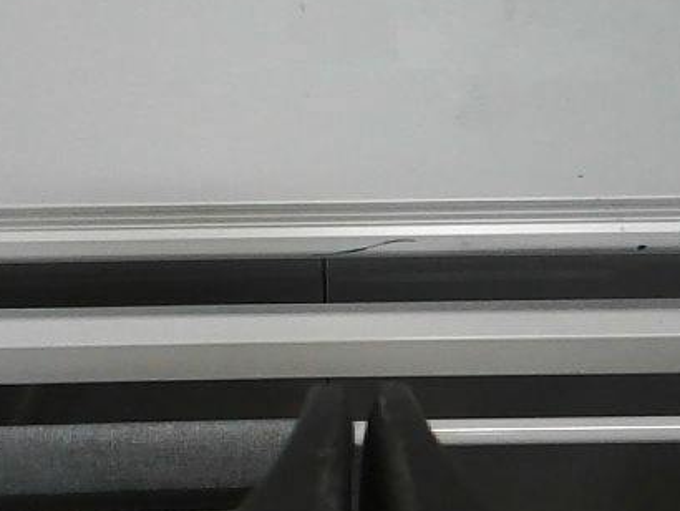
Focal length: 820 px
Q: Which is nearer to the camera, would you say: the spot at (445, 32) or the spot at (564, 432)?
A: spot at (445, 32)
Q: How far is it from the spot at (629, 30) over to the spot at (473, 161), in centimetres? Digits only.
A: 5.7
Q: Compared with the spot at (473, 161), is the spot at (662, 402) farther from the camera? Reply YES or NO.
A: YES
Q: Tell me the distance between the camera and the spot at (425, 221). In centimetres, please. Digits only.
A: 25.9
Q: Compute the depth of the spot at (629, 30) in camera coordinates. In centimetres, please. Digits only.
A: 22.0
